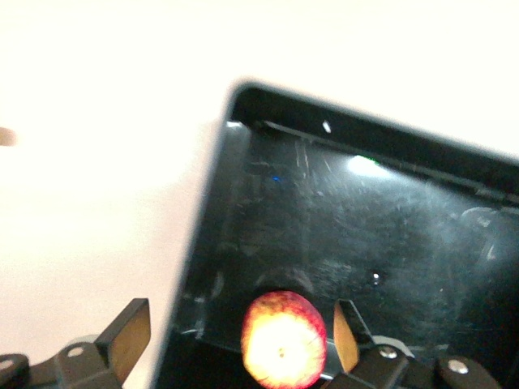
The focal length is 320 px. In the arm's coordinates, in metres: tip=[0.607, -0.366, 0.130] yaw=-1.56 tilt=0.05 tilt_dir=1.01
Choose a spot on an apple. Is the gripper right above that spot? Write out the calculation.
Apple: pixel (284, 330)
Going straight down, the gripper lands at: (258, 254)
Offset right in the image ≈ 0.023 m
Offset up in the image ≈ -0.043 m
Image right, in the arm's axes = (cos(yaw), sin(yaw)) = (cos(-1.56), sin(-1.56)) = (0.011, -1.000)
Image up, in the arm's axes = (-sin(yaw), cos(yaw)) = (1.000, 0.011)
Move = offset right × image right + offset up × image up = 0.023 × (0.011, -1.000) + (-0.043) × (1.000, 0.011) = (-0.043, -0.023) m
Goal = tip + move = (0.607, -0.366) + (-0.043, -0.023) = (0.564, -0.389) m
Length of the move = √((-0.043)² + (-0.023)²) = 0.049 m
Lined up (within 0.02 m)? 0.049 ≥ 0.02, so no
